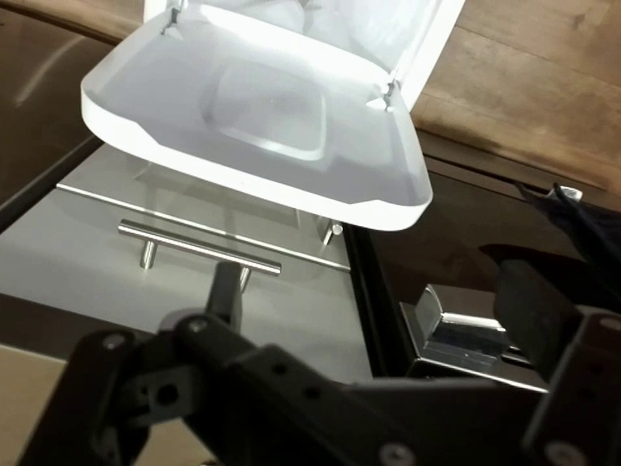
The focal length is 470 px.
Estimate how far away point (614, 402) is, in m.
0.083
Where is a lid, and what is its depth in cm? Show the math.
Location: (255, 92)
Edges: (100, 62), (409, 113)
Apparent span = sqrt((409 - 100)^2 + (113 - 62)^2) = 313 px
Actual span: about 29.1 cm
Depth = focal length * actual span / apparent span = 470 * 29.1 / 313 = 43.7 cm
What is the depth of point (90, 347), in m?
0.104
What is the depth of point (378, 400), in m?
0.090
